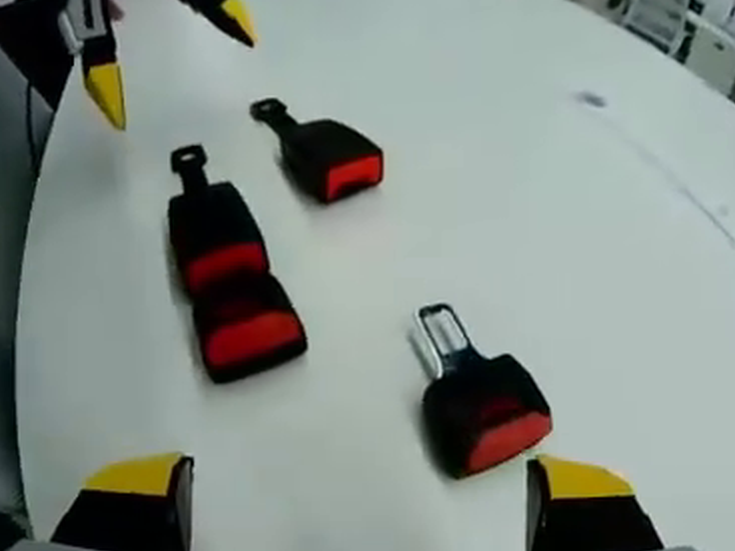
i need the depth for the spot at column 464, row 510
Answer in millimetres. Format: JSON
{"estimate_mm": 171}
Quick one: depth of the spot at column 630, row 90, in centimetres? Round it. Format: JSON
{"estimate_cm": 51}
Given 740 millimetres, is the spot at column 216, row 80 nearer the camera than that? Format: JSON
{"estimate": true}
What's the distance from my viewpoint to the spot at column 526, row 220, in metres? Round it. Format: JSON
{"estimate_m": 0.29}
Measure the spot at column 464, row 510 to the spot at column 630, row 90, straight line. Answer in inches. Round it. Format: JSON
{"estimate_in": 25}
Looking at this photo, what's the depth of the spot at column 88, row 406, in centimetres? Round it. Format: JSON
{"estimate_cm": 18}
